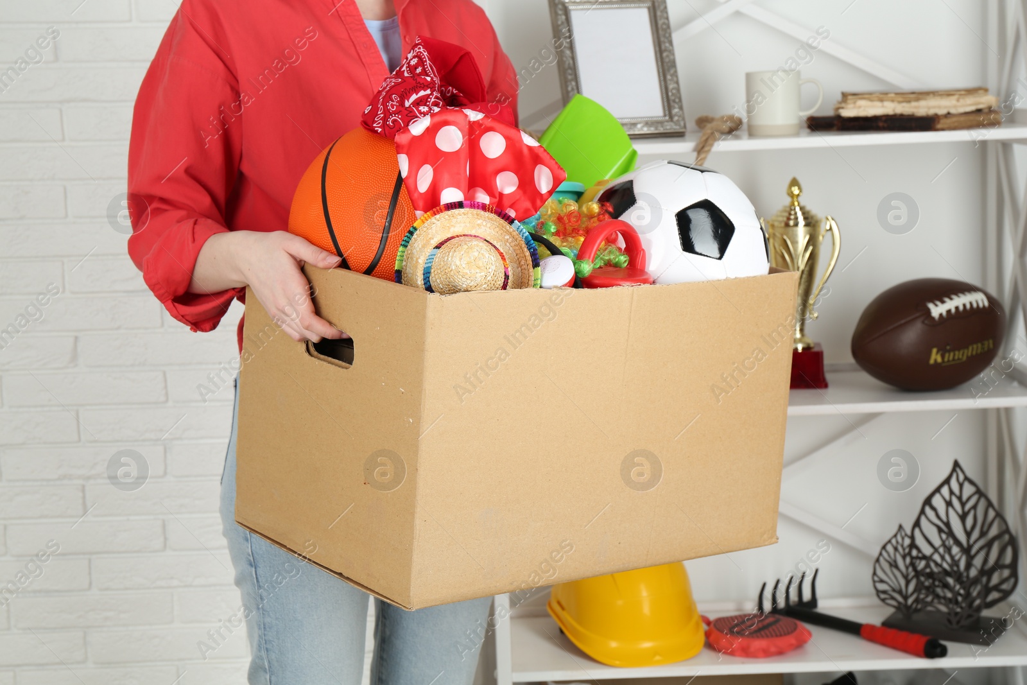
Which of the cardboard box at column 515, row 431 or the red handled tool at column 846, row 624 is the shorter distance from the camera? cardboard box
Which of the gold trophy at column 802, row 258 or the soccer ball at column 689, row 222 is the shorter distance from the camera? soccer ball
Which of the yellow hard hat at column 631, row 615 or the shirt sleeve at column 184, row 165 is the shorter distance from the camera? shirt sleeve
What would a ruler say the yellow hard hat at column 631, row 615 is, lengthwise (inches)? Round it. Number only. 11
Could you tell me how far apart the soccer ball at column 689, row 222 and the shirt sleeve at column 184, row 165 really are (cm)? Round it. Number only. 60
